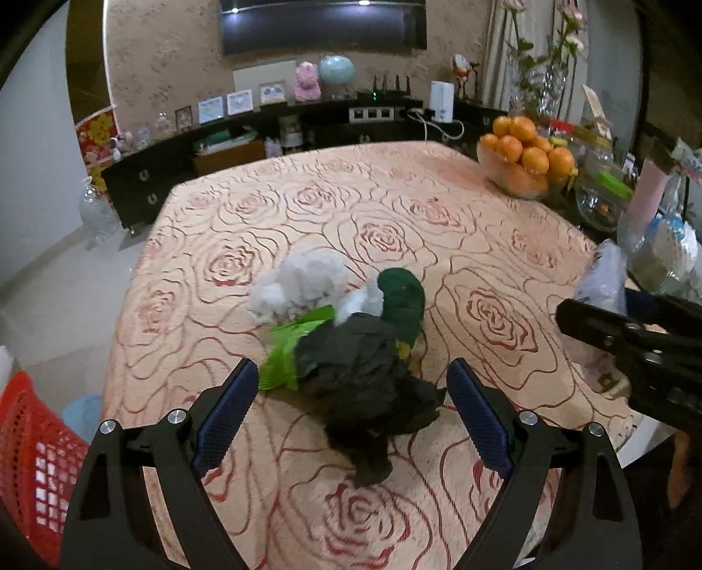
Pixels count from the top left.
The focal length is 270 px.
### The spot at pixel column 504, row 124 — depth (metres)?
0.342m.

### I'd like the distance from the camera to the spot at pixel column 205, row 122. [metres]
0.960m.

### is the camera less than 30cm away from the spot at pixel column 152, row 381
Yes.

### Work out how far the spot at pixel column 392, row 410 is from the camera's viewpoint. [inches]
4.8in.

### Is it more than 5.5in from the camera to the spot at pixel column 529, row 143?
Yes.

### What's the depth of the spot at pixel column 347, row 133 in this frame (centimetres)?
114.1cm.

